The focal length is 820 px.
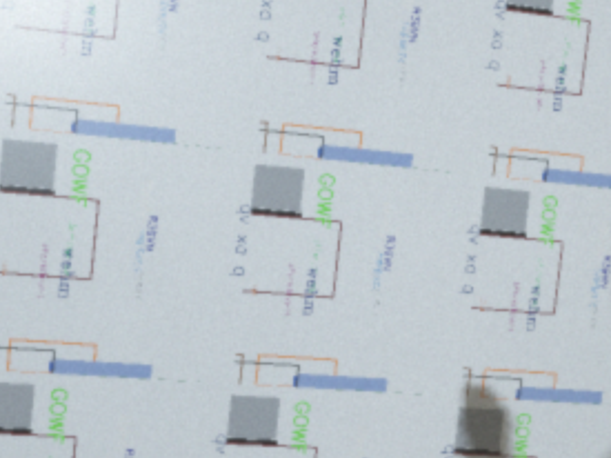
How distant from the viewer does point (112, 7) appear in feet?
0.720

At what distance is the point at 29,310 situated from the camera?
0.763 feet

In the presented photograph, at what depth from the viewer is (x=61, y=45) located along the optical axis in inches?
8.71

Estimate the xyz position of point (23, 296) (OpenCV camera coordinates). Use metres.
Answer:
(-0.072, 0.017, 0.232)

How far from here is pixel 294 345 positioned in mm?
234

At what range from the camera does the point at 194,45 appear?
0.724ft

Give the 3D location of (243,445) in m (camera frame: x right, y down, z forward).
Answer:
(-0.016, 0.059, 0.238)

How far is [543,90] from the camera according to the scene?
0.724 feet

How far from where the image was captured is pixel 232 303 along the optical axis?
0.232 m

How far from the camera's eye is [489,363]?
9.21 inches

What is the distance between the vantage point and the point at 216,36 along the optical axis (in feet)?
0.722
